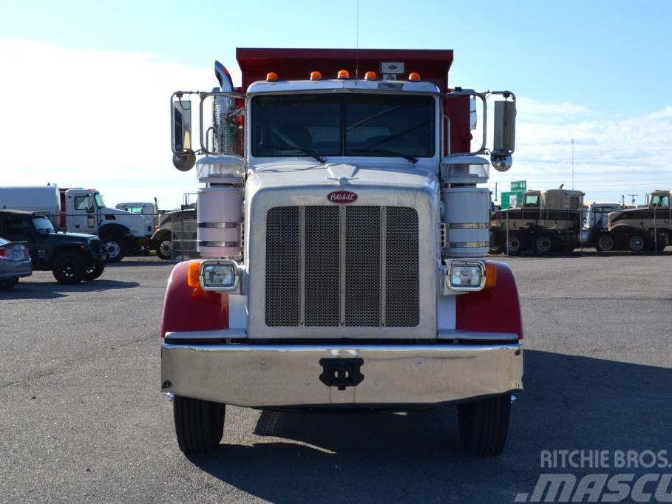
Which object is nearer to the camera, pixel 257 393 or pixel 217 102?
pixel 257 393

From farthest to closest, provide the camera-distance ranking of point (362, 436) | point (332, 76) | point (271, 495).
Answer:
point (332, 76), point (362, 436), point (271, 495)

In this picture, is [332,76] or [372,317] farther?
[332,76]

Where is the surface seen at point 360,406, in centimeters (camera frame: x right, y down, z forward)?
(15, 97, 568)

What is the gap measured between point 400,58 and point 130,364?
4.51m

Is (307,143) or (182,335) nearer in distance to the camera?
(182,335)

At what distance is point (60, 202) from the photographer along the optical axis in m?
34.3

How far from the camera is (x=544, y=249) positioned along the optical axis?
125 ft

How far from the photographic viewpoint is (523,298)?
17.7 metres

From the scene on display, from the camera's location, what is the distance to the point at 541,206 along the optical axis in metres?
40.1

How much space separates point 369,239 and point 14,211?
20600mm

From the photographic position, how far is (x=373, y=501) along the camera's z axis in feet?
17.3

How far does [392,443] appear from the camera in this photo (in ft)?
22.2

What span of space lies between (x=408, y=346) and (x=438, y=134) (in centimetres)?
236

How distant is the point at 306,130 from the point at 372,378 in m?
2.50

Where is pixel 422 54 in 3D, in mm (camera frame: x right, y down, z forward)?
(855, -1955, 9010)

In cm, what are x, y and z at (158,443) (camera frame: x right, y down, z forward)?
(-130, 140, 671)

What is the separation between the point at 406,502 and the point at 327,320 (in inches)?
50.1

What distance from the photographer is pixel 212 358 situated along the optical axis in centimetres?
570

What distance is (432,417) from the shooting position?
7675mm

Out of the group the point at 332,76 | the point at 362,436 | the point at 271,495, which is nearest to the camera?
the point at 271,495

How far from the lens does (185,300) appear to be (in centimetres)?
605

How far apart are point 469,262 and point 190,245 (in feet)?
11.8
